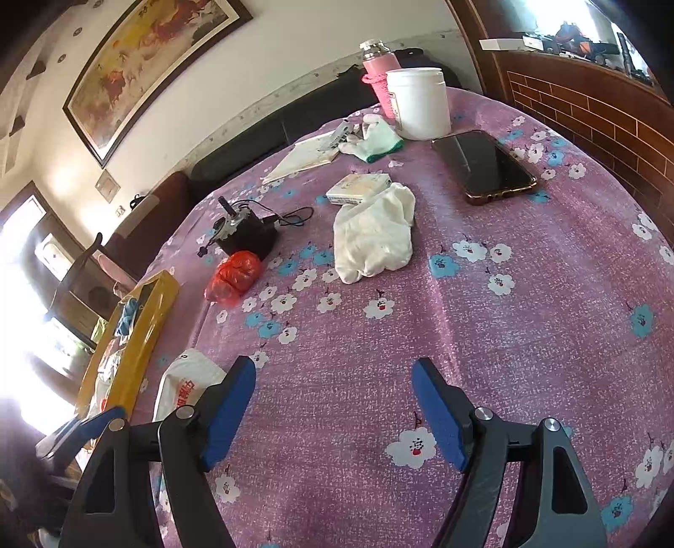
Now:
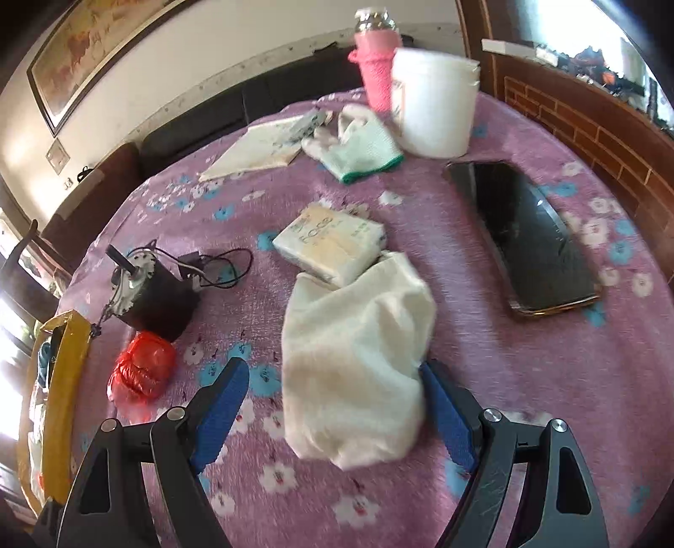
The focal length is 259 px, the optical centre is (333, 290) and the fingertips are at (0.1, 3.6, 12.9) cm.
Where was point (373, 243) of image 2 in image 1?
[383, 182]
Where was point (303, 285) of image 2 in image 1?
[344, 207]
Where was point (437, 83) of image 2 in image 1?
[415, 89]
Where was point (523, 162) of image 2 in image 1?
[487, 128]
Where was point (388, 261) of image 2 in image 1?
[390, 185]
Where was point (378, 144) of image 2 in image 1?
[386, 136]
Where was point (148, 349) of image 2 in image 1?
[244, 257]
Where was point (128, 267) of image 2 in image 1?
[231, 212]
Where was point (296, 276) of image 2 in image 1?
[341, 207]
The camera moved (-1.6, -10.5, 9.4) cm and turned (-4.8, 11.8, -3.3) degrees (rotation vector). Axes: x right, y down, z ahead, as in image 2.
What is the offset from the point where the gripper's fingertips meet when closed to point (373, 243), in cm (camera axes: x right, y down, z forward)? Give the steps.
Match in image 1: (383, 182)
Lens distortion: too large to triangulate
Estimated depth ≈ 15.7 cm
Right of the camera = (x - centre x) · depth / focal length = (373 - 333) · 15.7 / 259 = 2.4 cm
Down from the camera = (y - centre y) · depth / focal length = (243 - 290) · 15.7 / 259 = -2.8 cm
Offset = (right, down, depth) - fingertips = (2.4, -2.8, 15.7) - (0.1, 3.6, 12.9) = (2.3, -6.4, 2.8) cm
Would the fingertips close on that exact spot? no
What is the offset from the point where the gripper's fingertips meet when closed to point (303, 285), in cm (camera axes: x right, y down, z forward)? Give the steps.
Match in image 1: (344, 207)
Lens distortion: small
Without the rotation = (344, 207) rotated by (4.8, -11.8, 3.3) degrees = (295, 180)
Parallax in y = 180 - 285 = -105 px
Pixels from centre = 180 - 290 = -110 px
Depth = (focal length · move down - pixels from centre · move ahead) / parallax = (259 · (-10.5) - (-110) · 9.4) / (-105) = (-2719.5 - (-1034)) / (-105) = -1685.5 / (-105) = 16.1 cm
Right of the camera = (x - centre x) · depth / focal length = (303 - 333) · 16.1 / 259 = -1.9 cm
Down from the camera = (y - centre y) · depth / focal length = (285 - 290) · 16.1 / 259 = -0.3 cm
Offset = (right, down, depth) - fingertips = (-1.9, -0.3, 16.1) - (0.1, 3.6, 12.9) = (-2.0, -3.9, 3.2) cm
Would the fingertips close on that exact spot? no
